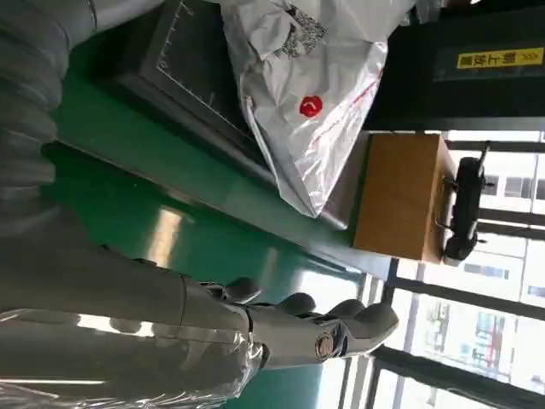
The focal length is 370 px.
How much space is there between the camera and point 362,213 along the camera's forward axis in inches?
24.73

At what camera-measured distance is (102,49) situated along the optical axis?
0.247 meters

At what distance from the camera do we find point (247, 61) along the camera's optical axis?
28.3cm

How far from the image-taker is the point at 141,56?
0.768 feet

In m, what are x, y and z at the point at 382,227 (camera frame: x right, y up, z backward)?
(0.187, -0.038, -0.610)

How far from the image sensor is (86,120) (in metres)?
0.246

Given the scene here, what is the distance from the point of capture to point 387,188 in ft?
2.014

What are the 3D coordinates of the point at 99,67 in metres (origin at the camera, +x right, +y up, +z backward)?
(-0.110, 0.088, -0.245)

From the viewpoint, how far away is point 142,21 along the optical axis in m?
0.243

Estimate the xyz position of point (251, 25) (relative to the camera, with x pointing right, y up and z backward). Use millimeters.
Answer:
(-15, 131, -271)

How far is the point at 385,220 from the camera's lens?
61.0 cm

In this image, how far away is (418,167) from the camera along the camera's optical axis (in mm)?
596
